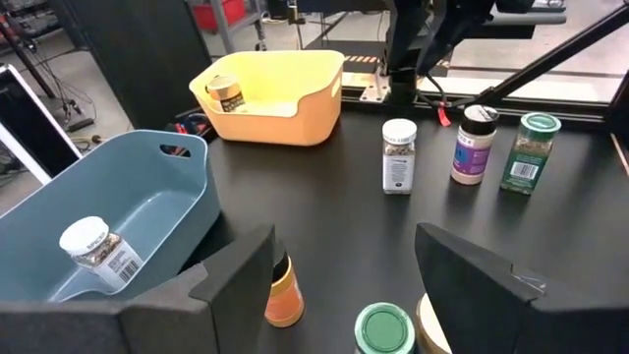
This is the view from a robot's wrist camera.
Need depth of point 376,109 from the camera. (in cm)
Roughly 67.3cm
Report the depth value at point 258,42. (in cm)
Roughly 343.6cm
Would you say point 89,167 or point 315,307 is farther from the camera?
Point 89,167
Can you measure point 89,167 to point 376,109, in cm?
Roughly 52.1cm
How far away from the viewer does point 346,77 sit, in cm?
Roughly 78.5cm
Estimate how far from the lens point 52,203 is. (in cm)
Roughly 41.5cm
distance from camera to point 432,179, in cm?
Roughly 50.3cm
